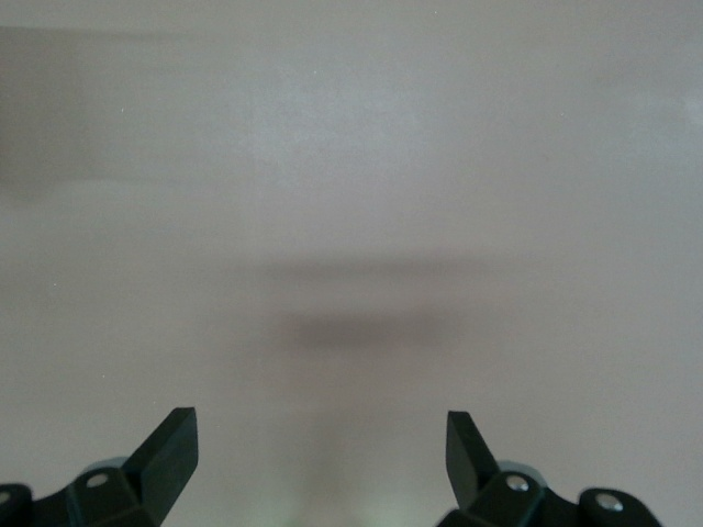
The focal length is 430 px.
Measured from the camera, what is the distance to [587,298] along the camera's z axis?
57.4cm

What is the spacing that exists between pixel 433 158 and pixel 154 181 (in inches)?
14.02

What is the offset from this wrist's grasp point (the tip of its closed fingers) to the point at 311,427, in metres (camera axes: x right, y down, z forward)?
(-0.050, 0.171, 0.439)

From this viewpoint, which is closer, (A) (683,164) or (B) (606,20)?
(B) (606,20)

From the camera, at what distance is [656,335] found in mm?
586

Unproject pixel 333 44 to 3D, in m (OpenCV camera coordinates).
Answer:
(-0.025, -0.268, 0.512)

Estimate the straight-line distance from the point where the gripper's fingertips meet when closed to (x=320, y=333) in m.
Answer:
0.417

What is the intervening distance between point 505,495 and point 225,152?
1.690ft

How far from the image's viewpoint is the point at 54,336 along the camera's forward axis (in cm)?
57.3

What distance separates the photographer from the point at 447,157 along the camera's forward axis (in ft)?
1.768

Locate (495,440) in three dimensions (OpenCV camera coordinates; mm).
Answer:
(204, 254, 610)

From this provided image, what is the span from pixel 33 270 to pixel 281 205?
34.2 cm

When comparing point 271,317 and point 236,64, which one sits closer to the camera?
point 236,64

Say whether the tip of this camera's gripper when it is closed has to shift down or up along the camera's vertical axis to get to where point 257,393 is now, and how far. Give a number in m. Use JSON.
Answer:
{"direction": "down", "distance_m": 0.119}

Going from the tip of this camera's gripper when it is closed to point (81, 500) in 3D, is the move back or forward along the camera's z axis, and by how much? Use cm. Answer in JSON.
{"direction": "back", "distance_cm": 6.6}

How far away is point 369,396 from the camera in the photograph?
596mm

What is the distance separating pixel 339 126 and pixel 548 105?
0.263 meters

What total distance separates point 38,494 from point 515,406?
70.1 cm

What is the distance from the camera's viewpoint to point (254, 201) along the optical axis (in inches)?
21.45

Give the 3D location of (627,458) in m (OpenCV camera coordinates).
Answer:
(0.402, 0.284, 0.619)

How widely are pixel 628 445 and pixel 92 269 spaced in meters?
0.792

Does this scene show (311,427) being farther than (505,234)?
Yes

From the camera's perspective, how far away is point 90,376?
1.916ft

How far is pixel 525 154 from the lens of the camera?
1.769 feet

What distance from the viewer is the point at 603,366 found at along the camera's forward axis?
0.592m
